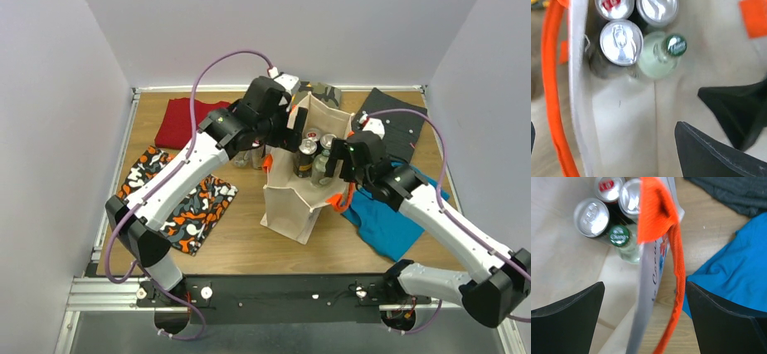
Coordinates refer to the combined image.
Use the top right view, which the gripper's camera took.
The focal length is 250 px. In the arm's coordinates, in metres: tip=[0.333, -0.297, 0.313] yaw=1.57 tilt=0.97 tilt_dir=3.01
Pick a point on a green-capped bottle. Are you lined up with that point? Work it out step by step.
Green-capped bottle: pixel (661, 54)
Where the gripper would land if lowered straight down: (579, 120)
Error right in the image: about 0.090 m
Error up in the image: about 0.082 m
Image right, in the arm's axes = (cos(yaw), sin(yaw)) = (cos(1.57), sin(1.57)) = (0.001, 1.000)
Image up, in the arm's axes = (-sin(yaw), cos(yaw)) = (-1.000, 0.001)
Move = error right * image right + error up * image up = 0.090 * (0.001, 1.000) + 0.082 * (-1.000, 0.001) = (-0.082, 0.090) m
Target = tip + move = (0.333, -0.297) + (-0.082, 0.090) = (0.251, -0.207) m
Distance to move = sqrt((-0.082)^2 + 0.090^2) = 0.122 m
Lined up (within 0.02 m)? 0.122 >= 0.02, so no
